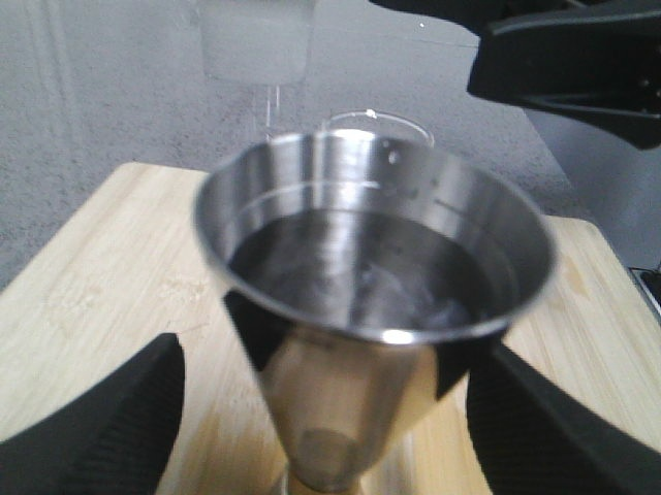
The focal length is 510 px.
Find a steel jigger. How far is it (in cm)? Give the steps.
Location: (377, 258)
Opposite edges: (340, 130), (432, 406)
Size in pixels = sqrt((432 - 340)^2 + (406 - 130)^2) = 291 px
True size ≈ 4.7 cm
Depth = focal length * true size / size in pixels = 510 * 4.7 / 291 = 8.2 cm
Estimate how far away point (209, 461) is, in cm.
15.5
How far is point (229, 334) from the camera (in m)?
0.20
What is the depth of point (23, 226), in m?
0.27
